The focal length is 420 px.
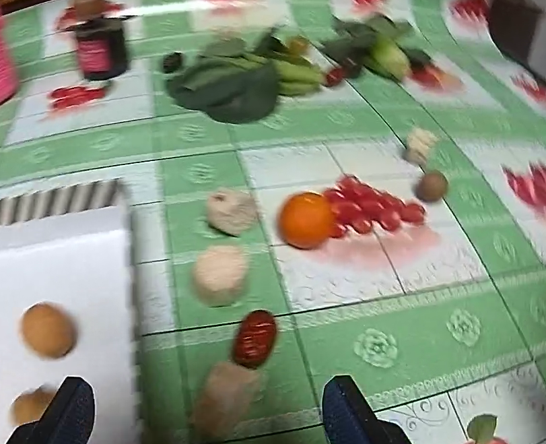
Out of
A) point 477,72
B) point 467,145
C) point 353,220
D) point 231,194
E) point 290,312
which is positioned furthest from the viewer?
point 477,72

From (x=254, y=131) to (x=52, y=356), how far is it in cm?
22.3

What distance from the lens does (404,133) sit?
1.118ft

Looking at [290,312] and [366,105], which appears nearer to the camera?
[290,312]

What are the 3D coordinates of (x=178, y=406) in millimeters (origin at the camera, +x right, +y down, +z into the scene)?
(-41, 82, 168)

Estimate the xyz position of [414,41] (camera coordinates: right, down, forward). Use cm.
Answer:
(20.6, -25.7, 52.7)

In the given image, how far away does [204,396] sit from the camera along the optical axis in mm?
152

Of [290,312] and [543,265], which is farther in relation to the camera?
[543,265]

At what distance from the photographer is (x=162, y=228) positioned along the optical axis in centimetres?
24.4

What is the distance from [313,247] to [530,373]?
0.492ft

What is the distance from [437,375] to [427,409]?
0.065ft

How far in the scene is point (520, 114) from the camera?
1.370ft

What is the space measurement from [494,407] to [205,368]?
5.95 inches

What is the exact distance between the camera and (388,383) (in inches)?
7.28

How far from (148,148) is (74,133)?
7.5 cm

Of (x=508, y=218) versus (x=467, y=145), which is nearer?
(x=508, y=218)

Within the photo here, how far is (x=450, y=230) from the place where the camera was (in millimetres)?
263

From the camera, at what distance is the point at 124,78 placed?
1.272 feet

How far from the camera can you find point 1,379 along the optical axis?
16.1 cm

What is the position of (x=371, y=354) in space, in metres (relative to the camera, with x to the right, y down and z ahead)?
(0.051, 0.064, 0.196)

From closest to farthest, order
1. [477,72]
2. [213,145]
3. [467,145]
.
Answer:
[213,145]
[467,145]
[477,72]

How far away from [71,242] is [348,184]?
18.5 cm

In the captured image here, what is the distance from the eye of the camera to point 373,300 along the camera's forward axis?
219mm
